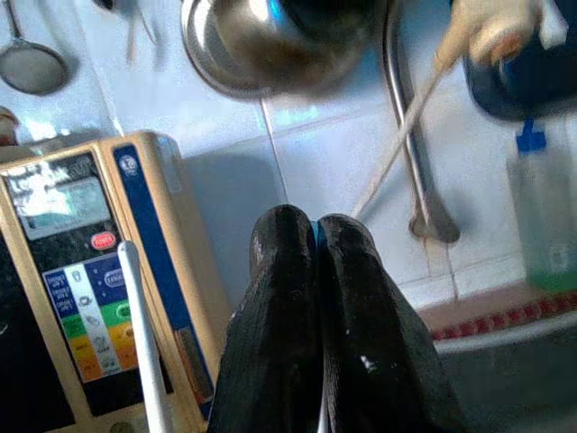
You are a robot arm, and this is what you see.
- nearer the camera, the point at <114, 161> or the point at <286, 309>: the point at <286, 309>
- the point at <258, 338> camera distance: 57 mm
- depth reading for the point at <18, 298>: 291 mm
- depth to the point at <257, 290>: 67 mm
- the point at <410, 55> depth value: 449 mm
